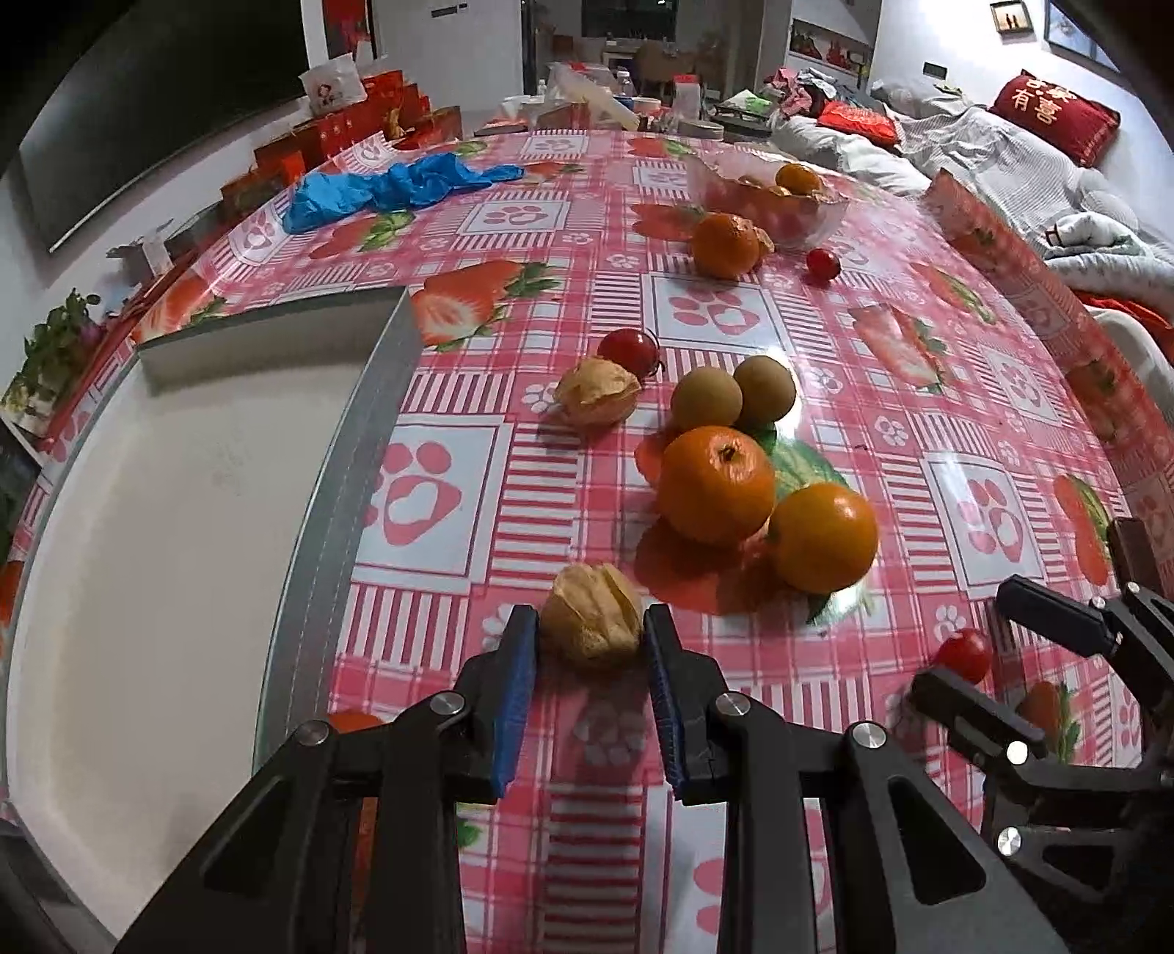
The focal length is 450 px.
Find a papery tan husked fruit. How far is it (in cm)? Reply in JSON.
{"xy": [588, 621], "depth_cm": 10.4}
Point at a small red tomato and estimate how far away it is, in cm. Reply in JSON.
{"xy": [963, 654], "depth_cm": 9.6}
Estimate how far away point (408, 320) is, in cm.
17.1
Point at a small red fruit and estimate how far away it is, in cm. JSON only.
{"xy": [633, 349], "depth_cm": 16.8}
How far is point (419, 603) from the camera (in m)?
0.131
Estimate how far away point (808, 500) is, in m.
0.120
